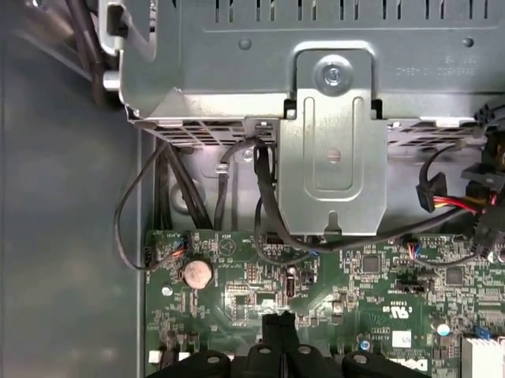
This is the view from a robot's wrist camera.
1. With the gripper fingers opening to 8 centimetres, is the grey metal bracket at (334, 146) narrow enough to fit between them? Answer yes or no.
Yes.
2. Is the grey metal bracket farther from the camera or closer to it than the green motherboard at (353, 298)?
Closer.
